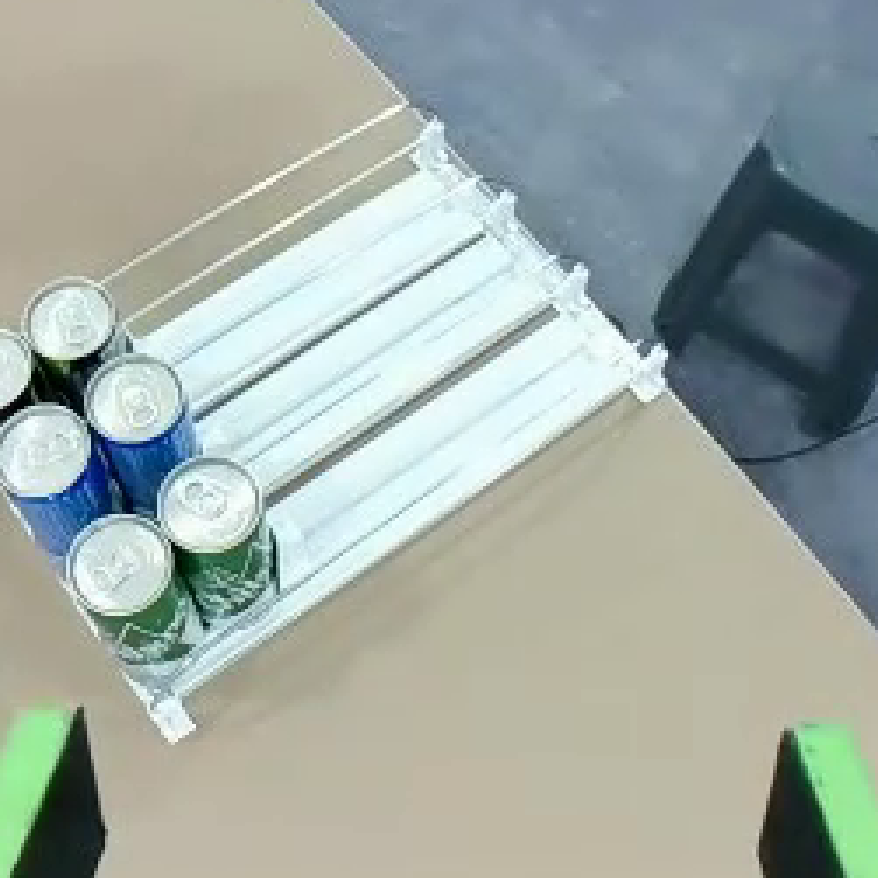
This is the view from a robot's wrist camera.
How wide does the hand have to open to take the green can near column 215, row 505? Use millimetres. 46 millimeters
